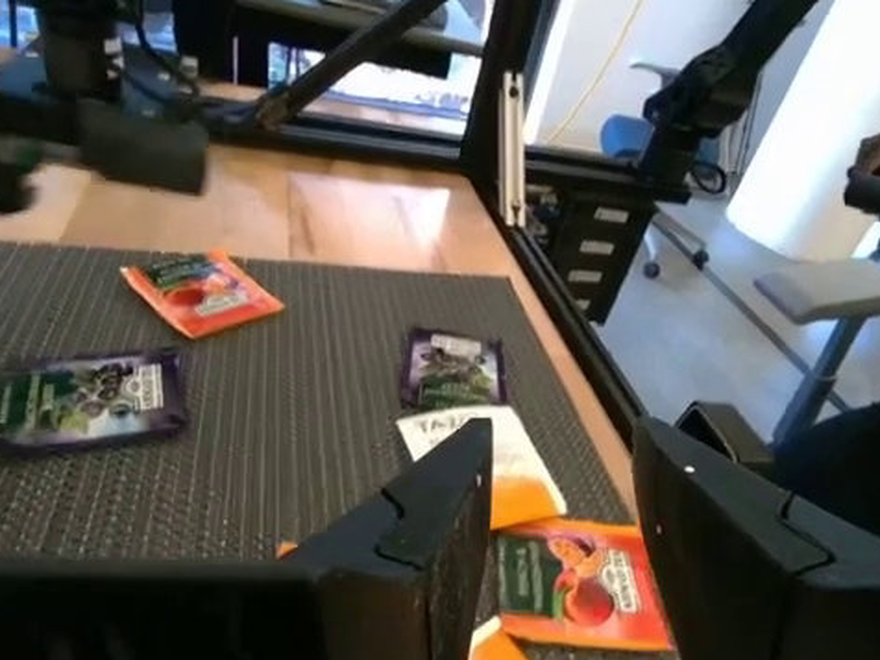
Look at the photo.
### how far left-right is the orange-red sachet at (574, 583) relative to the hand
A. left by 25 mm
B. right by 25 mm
B

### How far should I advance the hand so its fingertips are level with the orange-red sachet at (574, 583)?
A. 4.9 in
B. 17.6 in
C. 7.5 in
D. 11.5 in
A

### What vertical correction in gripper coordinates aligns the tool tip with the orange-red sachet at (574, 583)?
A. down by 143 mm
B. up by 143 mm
A

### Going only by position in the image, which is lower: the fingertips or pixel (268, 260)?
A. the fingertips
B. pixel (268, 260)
A

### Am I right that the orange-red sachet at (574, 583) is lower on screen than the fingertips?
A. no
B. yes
B

